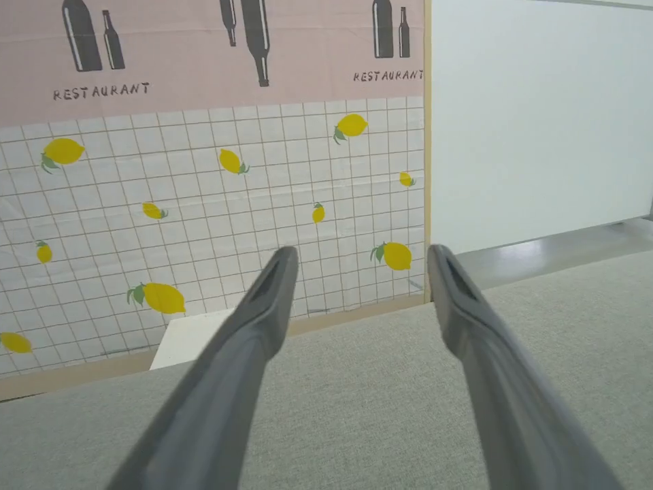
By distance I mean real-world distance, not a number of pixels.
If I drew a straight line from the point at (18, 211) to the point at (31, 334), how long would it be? 297mm
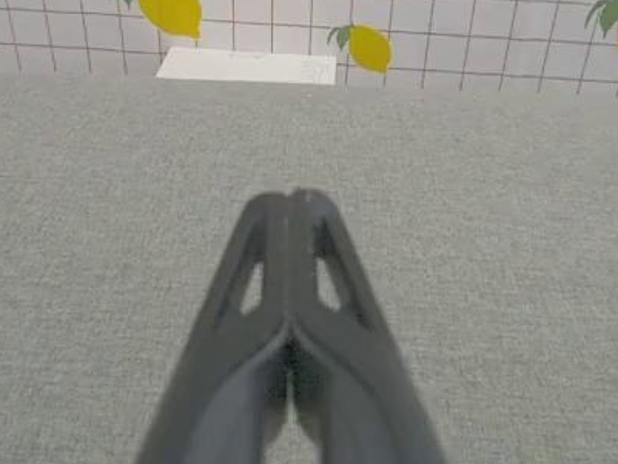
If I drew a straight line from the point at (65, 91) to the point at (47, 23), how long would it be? 611mm
